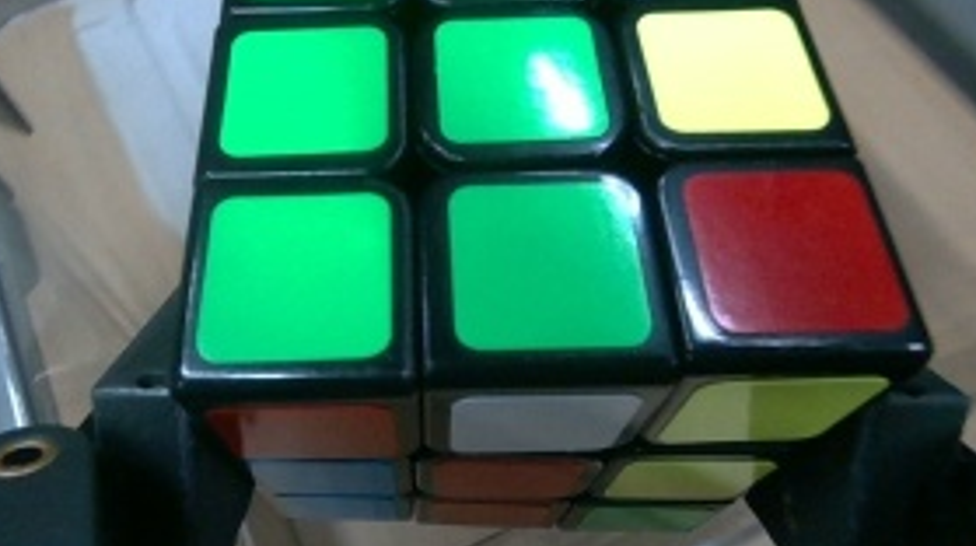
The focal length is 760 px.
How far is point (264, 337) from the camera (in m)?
0.054
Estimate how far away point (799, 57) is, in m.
0.062
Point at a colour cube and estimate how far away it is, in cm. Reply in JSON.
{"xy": [550, 295], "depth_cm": 5.4}
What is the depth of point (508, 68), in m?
0.062
